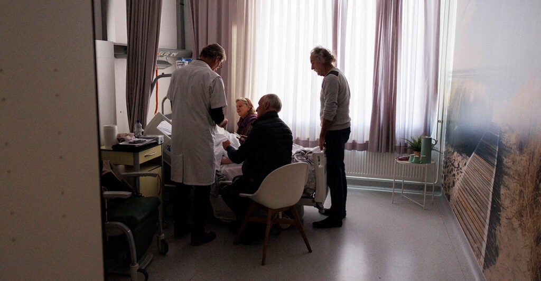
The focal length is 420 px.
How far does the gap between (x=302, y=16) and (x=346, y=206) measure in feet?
7.15

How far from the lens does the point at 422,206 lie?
13.8ft

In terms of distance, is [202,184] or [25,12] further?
[202,184]

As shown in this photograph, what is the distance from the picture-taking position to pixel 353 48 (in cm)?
463

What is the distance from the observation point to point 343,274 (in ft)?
8.96

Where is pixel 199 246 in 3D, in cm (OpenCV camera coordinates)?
(-53, 79, 312)

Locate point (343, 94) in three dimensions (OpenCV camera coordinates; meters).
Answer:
(0.60, -0.38, 3.45)

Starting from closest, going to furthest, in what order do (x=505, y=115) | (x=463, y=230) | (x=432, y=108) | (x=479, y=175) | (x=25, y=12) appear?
1. (x=25, y=12)
2. (x=505, y=115)
3. (x=479, y=175)
4. (x=463, y=230)
5. (x=432, y=108)

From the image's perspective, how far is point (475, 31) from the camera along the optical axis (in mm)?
2982

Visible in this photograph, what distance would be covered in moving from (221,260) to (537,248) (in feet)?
6.36

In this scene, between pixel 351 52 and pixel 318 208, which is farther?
pixel 351 52

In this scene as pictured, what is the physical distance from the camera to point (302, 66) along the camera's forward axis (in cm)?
479

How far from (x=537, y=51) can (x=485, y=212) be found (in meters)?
1.00

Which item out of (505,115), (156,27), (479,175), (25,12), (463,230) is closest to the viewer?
(25,12)

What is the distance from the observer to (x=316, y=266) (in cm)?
283

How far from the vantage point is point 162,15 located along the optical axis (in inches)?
181

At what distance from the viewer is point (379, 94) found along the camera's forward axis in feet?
15.0

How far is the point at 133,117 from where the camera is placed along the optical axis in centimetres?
368

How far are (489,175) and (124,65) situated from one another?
3.15m

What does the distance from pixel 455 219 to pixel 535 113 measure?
76.6 inches

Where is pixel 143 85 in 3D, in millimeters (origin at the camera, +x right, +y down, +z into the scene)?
(-1096, -478, 3633)

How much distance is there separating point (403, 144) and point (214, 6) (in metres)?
2.68
